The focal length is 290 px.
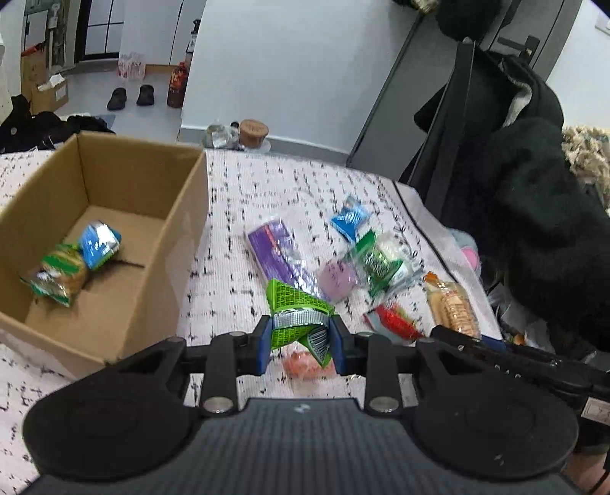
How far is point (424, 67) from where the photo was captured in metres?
0.956

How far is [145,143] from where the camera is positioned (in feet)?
0.753

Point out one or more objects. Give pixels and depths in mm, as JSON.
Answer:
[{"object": "green snack", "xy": [299, 318], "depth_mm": 141}]

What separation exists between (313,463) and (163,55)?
2634 millimetres

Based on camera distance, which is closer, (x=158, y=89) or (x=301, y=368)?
(x=301, y=368)

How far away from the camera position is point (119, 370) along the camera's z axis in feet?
0.219

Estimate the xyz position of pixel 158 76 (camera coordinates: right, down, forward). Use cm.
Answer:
(-114.4, -141.7, 172.0)

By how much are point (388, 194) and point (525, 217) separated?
0.243 meters

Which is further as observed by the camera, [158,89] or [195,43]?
[158,89]

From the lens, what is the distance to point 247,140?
46.78 inches

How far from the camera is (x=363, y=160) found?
55.71 inches

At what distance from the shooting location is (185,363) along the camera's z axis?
0.282 ft

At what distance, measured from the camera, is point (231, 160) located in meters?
0.410

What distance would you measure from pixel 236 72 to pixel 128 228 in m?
1.120

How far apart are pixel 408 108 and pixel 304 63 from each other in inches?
20.28

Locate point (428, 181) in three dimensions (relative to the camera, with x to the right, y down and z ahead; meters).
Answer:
(0.228, -0.132, 0.467)

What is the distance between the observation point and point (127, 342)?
0.395 ft

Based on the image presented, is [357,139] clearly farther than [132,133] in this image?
Yes
